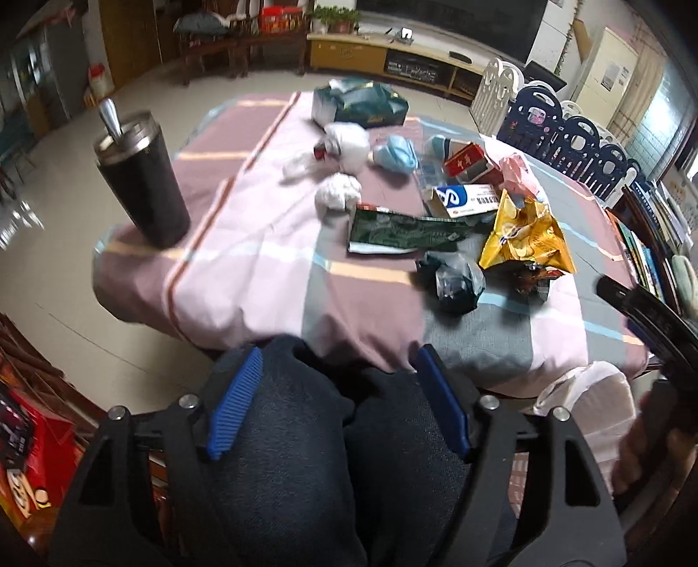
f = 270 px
### Give me the depth of the blue-logo box near x=464, y=199. (Unit: centimeters)
28.9 centimetres

### Which of point x=494, y=242 and the dark crumpled bag near x=453, y=279 is the camera farther from?
point x=494, y=242

### From this vantage point, how far off is the flat green wrapper near x=402, y=229? (Unit: centimeters)
28.3 centimetres

